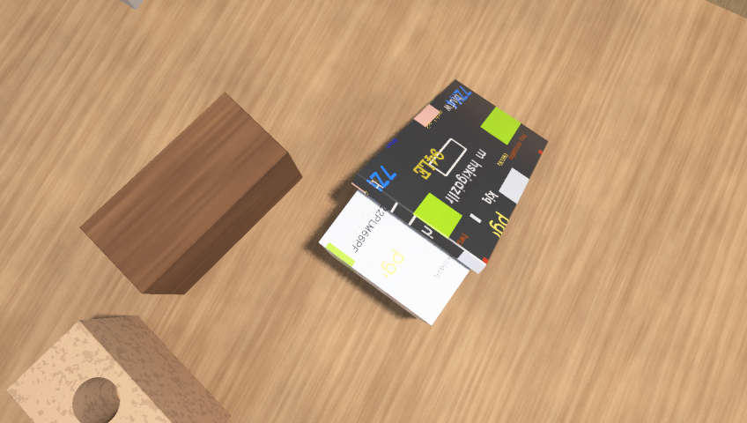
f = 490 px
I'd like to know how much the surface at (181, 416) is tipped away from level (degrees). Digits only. 90
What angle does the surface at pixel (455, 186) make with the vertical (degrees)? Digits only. 52
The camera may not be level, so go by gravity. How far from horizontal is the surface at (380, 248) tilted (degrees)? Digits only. 0
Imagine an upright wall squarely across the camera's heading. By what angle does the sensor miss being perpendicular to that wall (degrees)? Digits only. 10
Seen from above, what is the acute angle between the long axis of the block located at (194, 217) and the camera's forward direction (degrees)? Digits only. 44
